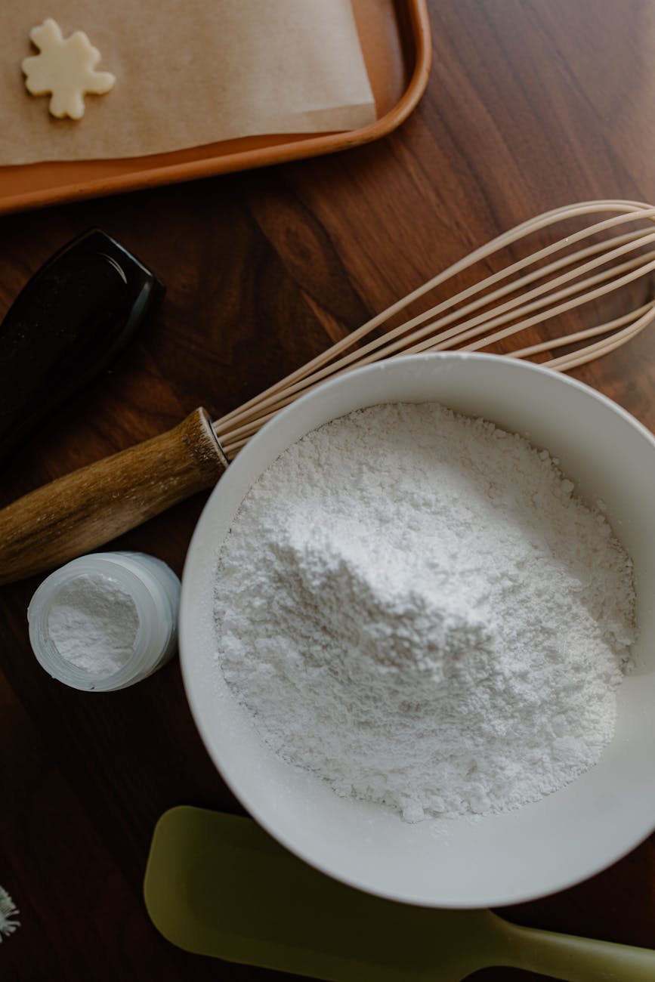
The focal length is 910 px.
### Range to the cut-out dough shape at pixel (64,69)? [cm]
36.8

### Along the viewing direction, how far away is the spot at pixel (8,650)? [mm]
380

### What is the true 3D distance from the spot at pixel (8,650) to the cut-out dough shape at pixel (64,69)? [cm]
23.8

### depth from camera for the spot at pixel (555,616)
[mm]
326

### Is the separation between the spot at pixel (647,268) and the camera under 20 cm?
No

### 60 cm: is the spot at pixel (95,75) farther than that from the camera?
No

